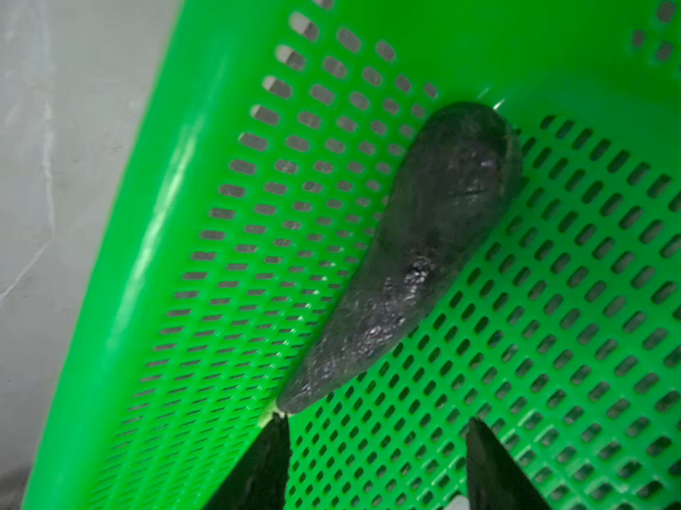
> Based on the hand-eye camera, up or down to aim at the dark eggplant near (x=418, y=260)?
up
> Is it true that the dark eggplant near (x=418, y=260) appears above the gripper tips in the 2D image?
yes
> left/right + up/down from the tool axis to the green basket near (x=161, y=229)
left by 2.3 inches, up by 2.0 inches
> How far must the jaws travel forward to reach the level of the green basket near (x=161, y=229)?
0.7 inches
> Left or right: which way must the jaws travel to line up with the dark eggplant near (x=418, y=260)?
right
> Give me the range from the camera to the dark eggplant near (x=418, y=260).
4.6 inches
